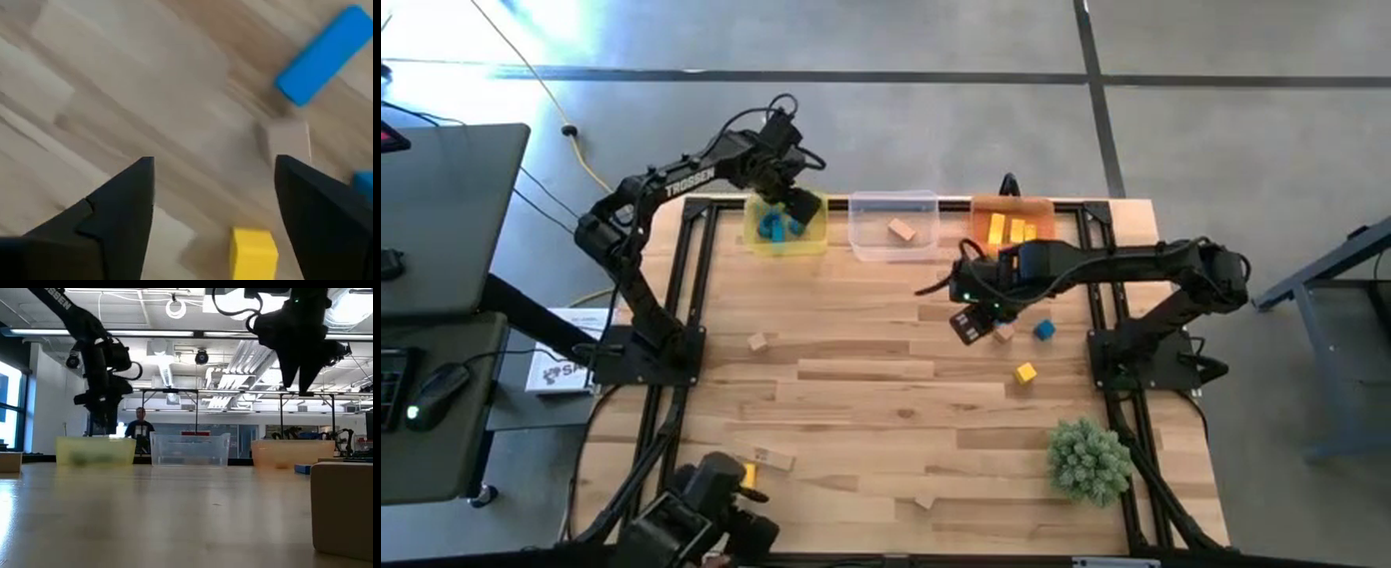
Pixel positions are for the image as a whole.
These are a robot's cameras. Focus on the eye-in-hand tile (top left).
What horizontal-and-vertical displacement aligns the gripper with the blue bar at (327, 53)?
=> Along its own axes, the gripper should go toward the blue bar at (327, 53) by 3.4 inches to the right and 0.6 inches up.
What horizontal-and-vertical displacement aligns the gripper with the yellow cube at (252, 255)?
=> Along its own axes, the gripper should go toward the yellow cube at (252, 255) by 1.5 inches to the right and 4.9 inches down.
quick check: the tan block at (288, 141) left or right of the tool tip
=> To line up with the tan block at (288, 141), the gripper must shift right.
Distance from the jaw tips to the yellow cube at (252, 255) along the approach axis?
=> The remaining forward travel before the fingers are even with the yellow cube at (252, 255) is 3.5 inches.
